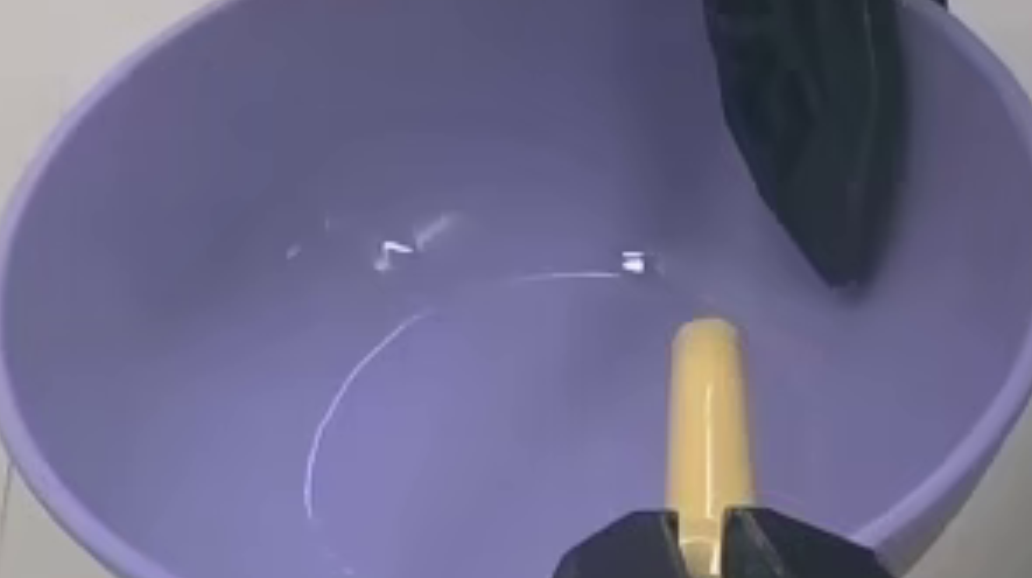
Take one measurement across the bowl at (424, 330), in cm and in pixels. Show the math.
Actual size: about 12.7 cm
Endpoints: (26, 476), (1029, 110)
Size in the image = sqrt((1029 - 26)^2 + (476 - 110)^2) = 1068 px
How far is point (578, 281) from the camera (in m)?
0.218
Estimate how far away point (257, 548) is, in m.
0.188
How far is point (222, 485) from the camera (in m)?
0.191
